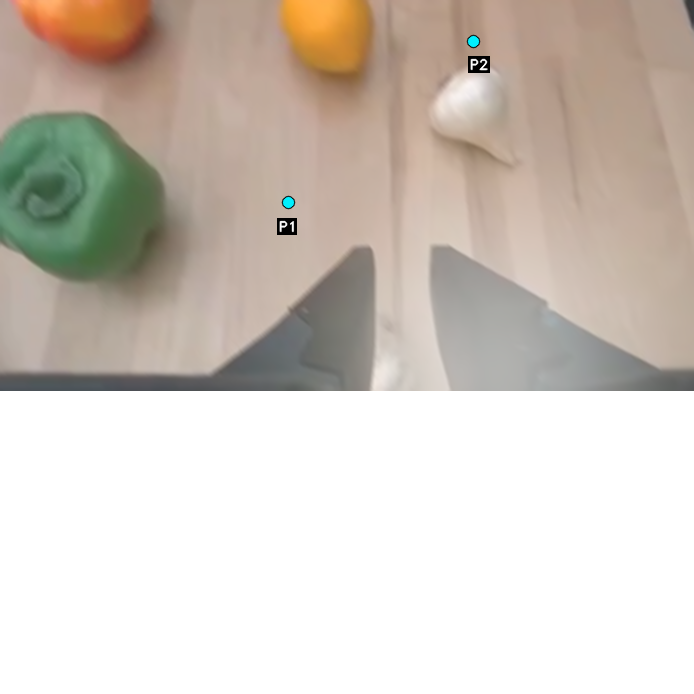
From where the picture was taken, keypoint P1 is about 30.3 cm away.
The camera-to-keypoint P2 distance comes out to 35.4 cm.
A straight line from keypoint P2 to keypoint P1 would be 17.8 cm long.
